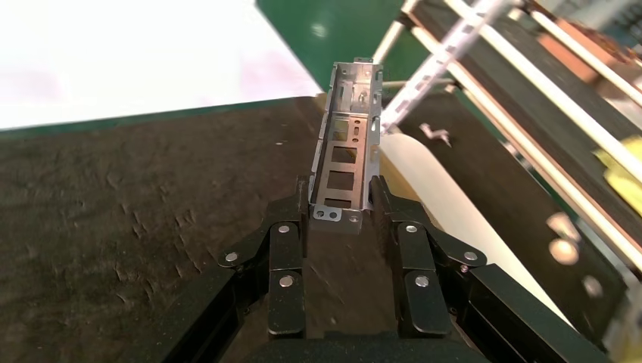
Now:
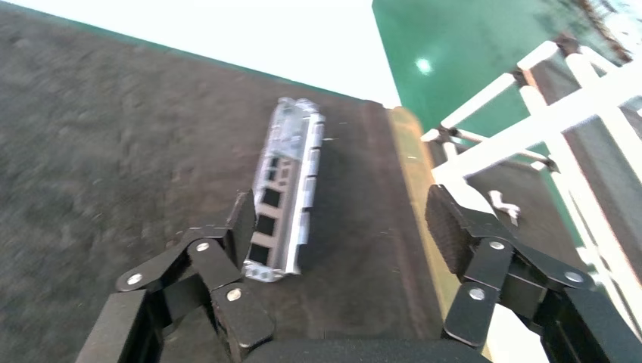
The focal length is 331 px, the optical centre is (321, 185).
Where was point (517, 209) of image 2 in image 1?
[446, 132]
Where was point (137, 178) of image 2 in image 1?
[153, 235]
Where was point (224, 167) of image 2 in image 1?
[212, 199]
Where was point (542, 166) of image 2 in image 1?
[453, 88]
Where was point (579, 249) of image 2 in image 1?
[505, 144]
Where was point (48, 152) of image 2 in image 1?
[76, 245]
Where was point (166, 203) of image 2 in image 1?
[185, 245]
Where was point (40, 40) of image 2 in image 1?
[13, 158]
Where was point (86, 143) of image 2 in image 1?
[100, 226]
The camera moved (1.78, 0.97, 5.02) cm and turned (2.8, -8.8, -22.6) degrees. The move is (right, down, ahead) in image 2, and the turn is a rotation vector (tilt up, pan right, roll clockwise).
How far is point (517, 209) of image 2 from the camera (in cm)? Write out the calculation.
In image 1: (446, 132)
Lens distortion: small
Without the rotation = (446, 132) rotated by (-2.8, 8.8, 22.6) degrees = (515, 211)
Disparity in x = 515 − 517 = -2 px, too small to triangulate
Estimated depth ≈ 132.0 cm
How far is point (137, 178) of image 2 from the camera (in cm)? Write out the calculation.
In image 1: (153, 235)
Lens distortion: small
Without the rotation = (153, 235) rotated by (-2.8, 8.8, 22.6) degrees = (202, 193)
Disparity in x = 202 − 137 = 65 px
Pixels from centre = 202 − 321 = -119 px
Depth = (focal length × move right − pixels from centre × move ahead) / disparity = (331 × 1.78 − (-119) × 5.02) / 65 = (589.18 − (-597.38)) / 65 = 1186.56 / 65 = 18.3 cm
